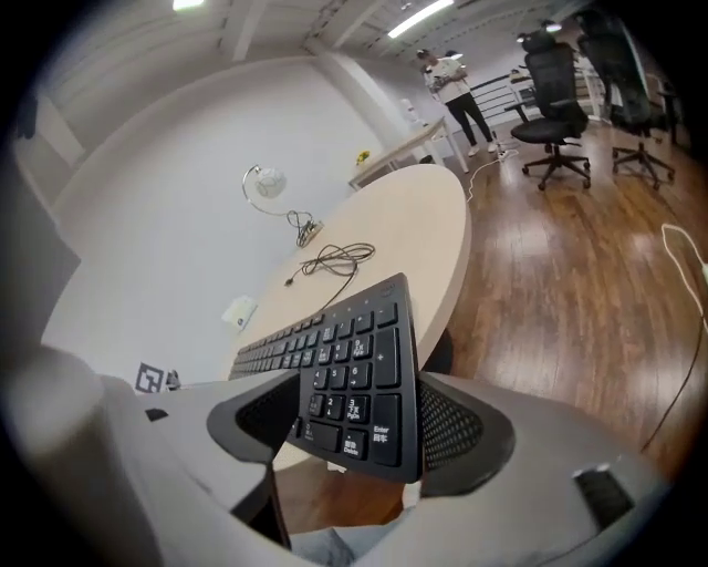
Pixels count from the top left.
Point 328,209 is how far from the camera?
Approximately 61.5 inches.
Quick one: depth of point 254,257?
Approximately 45.3 inches.
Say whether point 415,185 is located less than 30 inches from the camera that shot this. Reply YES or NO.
YES.
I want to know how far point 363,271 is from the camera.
Approximately 10.1 inches.
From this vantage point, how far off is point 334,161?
Approximately 63.1 inches.
